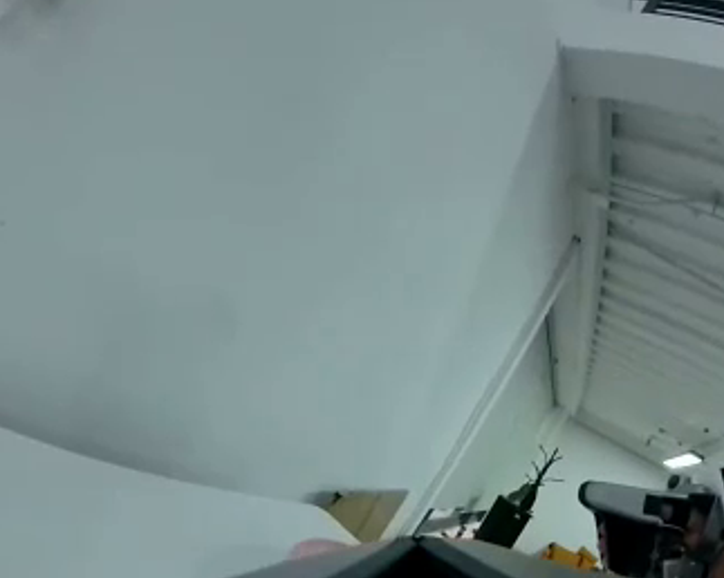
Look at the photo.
[request] Which one is farther, camera-wise: the spot at pixel 651,334 or the spot at pixel 539,247?
[reply] The spot at pixel 651,334
[request] Along the viewing direction, how far away is the spot at pixel 290,189?
[reply] Around 0.61 meters
[request] From the camera, how far is the spot at pixel 604,254?
[reply] Around 2.01 meters
[request] Give me the depth of the spot at pixel 630,449.
[reply] Around 3.69 meters
[request] Checking: how far is the spot at pixel 615,249 from my camera right now?
[reply] Around 1.93 meters
[request] Distance of the spot at pixel 604,254 relative to the spot at pixel 630,449?
[reply] Around 3.89 meters
